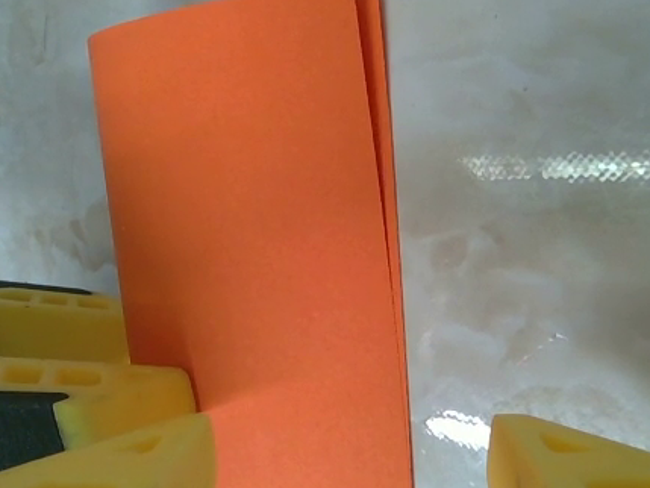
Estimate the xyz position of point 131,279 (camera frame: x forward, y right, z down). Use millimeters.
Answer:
(169, -54, 10)

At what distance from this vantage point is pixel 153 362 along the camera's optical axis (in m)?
0.170

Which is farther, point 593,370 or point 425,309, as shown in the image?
point 425,309

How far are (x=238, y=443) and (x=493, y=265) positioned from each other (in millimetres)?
87

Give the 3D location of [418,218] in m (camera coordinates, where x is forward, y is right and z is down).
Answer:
(0.128, 0.020, -0.005)

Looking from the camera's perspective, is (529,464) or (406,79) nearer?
(529,464)

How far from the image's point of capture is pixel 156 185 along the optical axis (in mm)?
160

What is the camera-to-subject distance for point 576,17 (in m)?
0.099

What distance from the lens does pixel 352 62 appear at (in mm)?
131

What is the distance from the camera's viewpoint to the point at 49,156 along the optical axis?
0.803 ft

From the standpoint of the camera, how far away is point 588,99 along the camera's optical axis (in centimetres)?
10.0

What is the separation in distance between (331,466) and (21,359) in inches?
3.11

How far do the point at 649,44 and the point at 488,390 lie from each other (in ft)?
0.238

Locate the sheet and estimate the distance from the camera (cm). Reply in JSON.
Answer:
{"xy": [250, 243], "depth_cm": 15.0}

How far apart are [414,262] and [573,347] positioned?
3.7cm

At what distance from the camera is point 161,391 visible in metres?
0.154

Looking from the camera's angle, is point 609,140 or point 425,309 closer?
point 609,140

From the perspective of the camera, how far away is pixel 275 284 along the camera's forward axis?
0.149 metres
